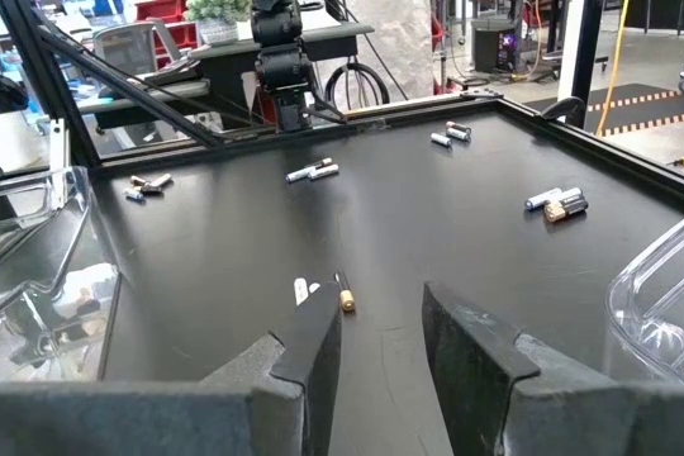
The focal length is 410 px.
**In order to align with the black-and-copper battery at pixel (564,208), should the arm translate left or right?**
right

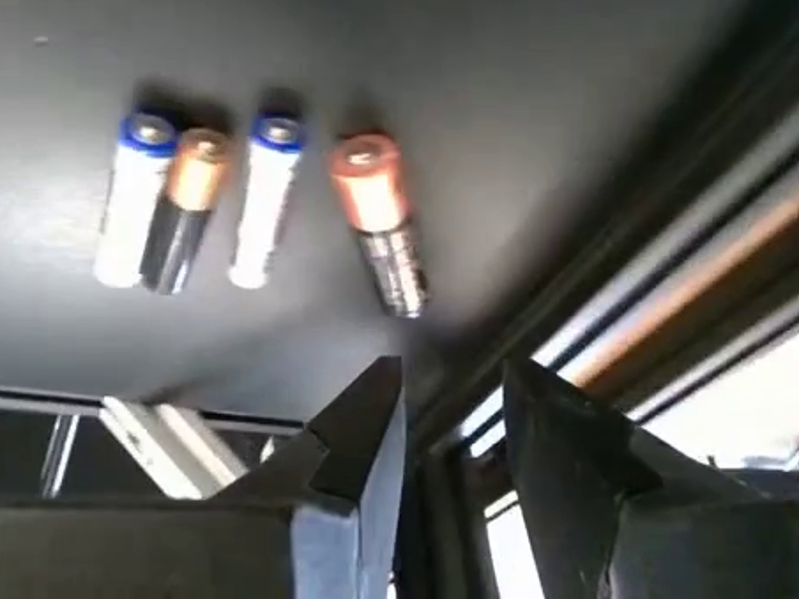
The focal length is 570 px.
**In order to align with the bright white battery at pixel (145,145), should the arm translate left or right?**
left

